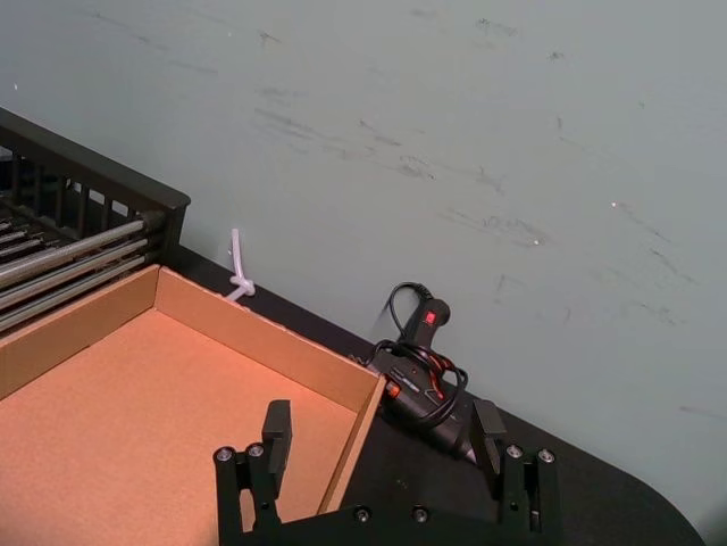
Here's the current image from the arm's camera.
What's the camera depth reading for the spot at [203, 394]?
=> 30.8 centimeters.
Need to know if the spot at [183, 370] is further from the camera than the spot at [514, 251]. Return a boolean.
=> False
For this photo, is the spot at [696, 337] or the spot at [207, 440] closer to the camera?
=> The spot at [207, 440].
Camera distance of the spot at [94, 34]?
=> 43.0 centimeters.
The spot at [685, 396] and the spot at [696, 337]: distance?
=> 5.7 centimeters.
